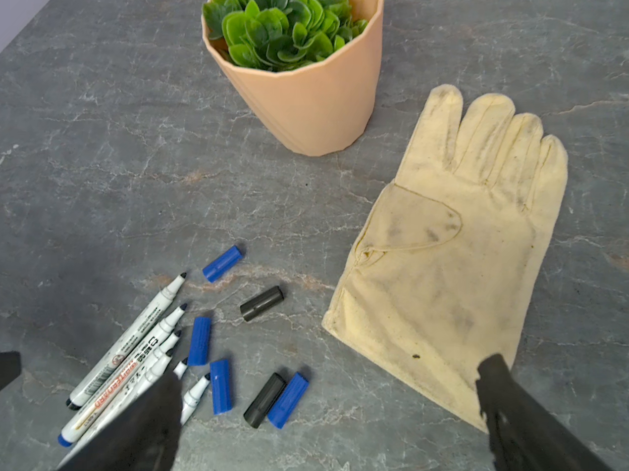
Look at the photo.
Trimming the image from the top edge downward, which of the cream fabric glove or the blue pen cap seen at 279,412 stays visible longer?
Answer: The blue pen cap
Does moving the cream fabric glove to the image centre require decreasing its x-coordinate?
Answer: Yes
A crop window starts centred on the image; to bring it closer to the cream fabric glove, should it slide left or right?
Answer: Right
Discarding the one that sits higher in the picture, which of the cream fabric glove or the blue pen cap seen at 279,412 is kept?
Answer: The blue pen cap
